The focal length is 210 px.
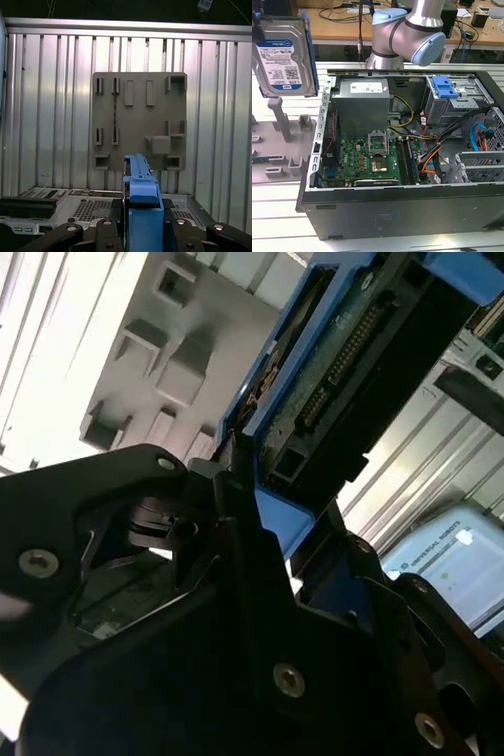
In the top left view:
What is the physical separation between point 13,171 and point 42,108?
160 mm

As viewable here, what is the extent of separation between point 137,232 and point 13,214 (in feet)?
0.898

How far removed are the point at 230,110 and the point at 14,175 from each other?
1.696 ft

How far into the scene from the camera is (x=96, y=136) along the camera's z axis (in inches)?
17.61

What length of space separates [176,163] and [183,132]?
65mm

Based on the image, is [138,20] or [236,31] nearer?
[236,31]

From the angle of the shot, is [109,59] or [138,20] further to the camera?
[138,20]

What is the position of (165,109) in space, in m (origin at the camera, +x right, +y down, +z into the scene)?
(0.087, -0.037, 0.459)

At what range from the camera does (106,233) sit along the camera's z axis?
99mm

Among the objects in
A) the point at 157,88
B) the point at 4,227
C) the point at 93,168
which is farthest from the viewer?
the point at 157,88

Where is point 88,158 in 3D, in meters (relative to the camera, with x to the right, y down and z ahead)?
(-0.086, 0.075, 0.478)

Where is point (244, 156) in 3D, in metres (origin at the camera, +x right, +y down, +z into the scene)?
(0.268, 0.068, 0.466)

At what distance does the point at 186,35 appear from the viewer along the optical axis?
0.468m

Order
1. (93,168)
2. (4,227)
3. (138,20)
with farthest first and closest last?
(138,20)
(93,168)
(4,227)

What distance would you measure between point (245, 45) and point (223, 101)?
136 millimetres

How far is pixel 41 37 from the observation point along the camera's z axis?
478mm

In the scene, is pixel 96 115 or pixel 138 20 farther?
pixel 138 20

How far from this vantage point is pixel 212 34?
46.8cm

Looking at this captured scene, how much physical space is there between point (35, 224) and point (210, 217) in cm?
27.6

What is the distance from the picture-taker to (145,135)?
18.17 inches

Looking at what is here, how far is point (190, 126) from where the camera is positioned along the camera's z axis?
1.536ft

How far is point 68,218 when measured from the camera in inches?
12.65

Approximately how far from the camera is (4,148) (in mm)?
480
